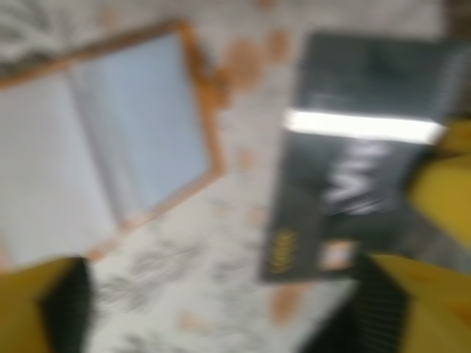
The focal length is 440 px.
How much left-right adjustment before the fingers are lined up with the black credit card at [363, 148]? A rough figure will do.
right 42 mm
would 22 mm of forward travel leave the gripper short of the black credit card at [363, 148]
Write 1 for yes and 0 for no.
1
